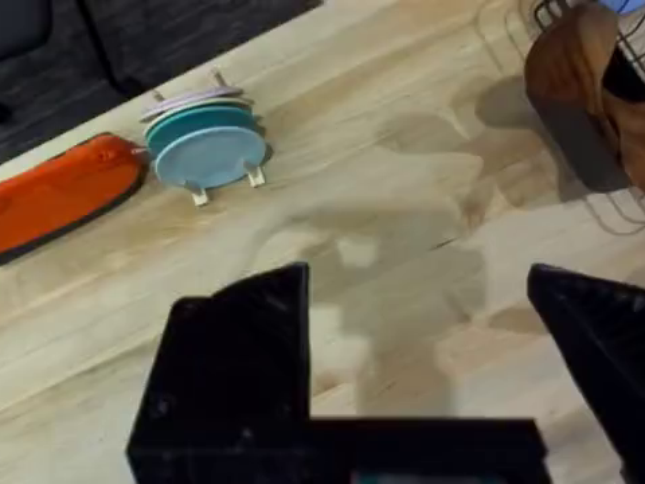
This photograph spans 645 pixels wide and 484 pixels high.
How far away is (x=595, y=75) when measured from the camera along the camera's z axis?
391 mm

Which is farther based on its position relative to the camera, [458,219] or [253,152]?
[458,219]

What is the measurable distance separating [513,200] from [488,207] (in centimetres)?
2.9

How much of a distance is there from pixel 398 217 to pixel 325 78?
0.606 ft

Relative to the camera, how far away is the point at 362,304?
21.58 inches

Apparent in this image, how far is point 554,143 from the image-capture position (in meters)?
0.555

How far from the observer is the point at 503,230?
1.798ft

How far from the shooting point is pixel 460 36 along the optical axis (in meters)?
0.575

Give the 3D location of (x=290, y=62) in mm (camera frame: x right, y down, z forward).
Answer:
(-38, -213, 583)

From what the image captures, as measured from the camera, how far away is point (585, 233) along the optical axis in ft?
1.781

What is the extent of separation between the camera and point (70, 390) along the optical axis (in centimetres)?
55.6

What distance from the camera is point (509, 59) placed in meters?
0.568

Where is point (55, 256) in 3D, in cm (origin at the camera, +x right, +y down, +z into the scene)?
(-31.8, 1.7, 57.4)

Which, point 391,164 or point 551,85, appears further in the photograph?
point 391,164

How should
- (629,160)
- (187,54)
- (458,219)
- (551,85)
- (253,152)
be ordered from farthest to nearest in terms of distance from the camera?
(187,54) → (458,219) → (253,152) → (551,85) → (629,160)

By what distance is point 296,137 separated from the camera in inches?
22.55

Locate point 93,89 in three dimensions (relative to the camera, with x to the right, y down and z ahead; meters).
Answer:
(-0.739, -0.492, 1.563)

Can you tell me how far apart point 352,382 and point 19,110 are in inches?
61.43

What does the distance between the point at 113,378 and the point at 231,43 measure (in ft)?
4.143

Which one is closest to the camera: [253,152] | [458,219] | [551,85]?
[551,85]

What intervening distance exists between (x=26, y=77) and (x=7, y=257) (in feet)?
4.265

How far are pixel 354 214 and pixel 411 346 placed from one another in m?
0.160
